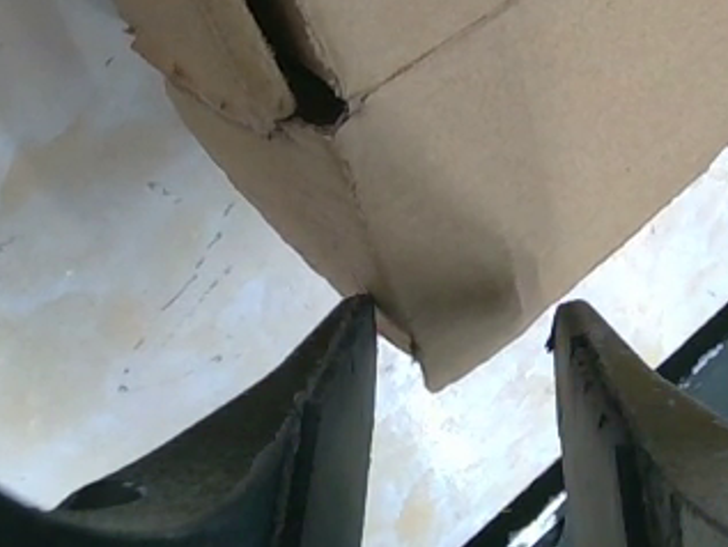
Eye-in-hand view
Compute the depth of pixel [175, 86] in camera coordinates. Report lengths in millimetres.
156 millimetres.
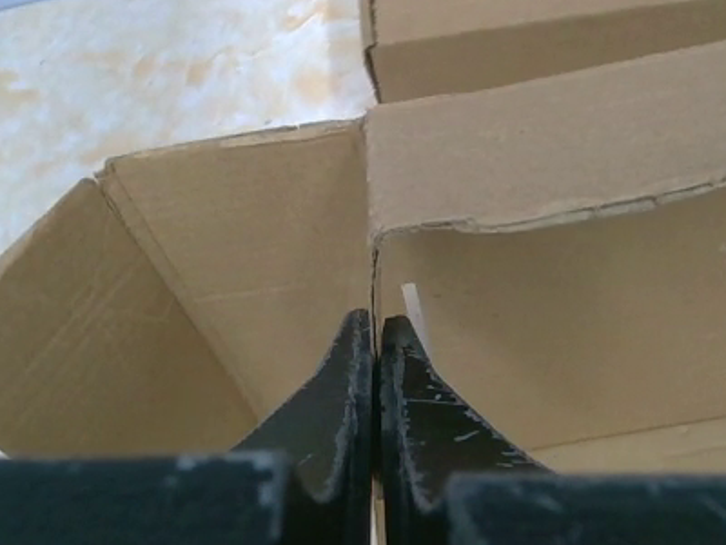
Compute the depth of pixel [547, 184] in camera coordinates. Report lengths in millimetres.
135 millimetres.
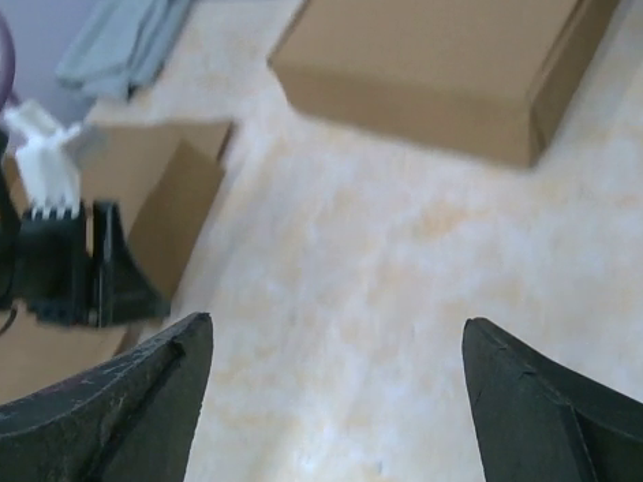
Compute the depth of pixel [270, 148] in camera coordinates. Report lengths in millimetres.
549 millimetres.
